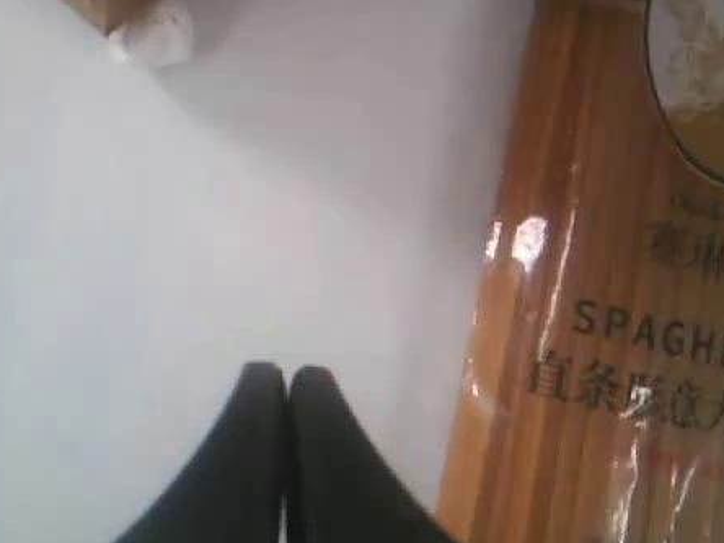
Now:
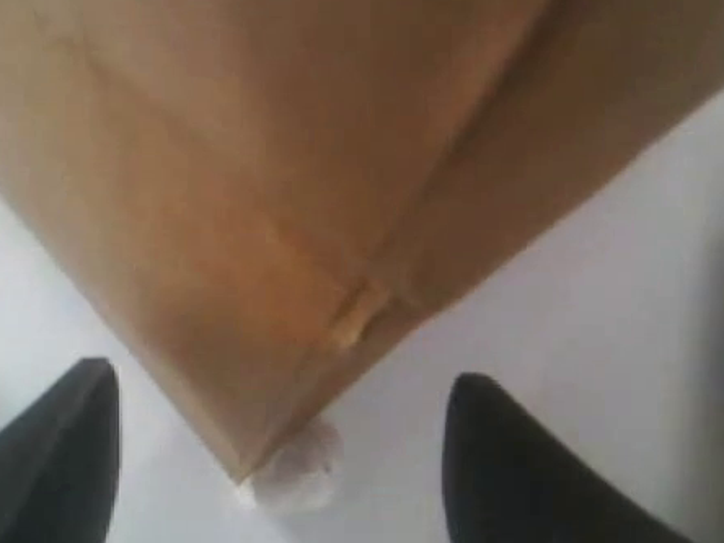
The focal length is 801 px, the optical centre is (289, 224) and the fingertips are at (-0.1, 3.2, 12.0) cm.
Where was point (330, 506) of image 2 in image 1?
[191, 58]
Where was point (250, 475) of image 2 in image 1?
[116, 30]
